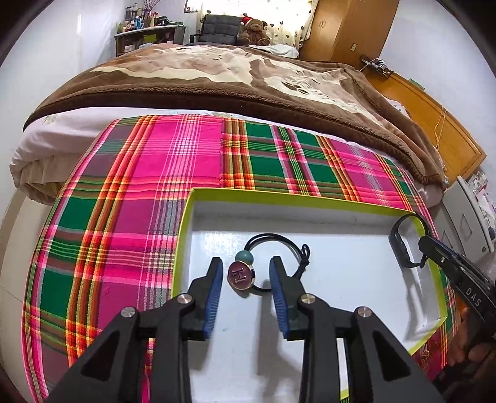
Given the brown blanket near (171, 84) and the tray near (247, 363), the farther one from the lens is the brown blanket.
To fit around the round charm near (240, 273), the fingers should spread 0.8 inches.
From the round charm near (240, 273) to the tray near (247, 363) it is 2.5 inches.
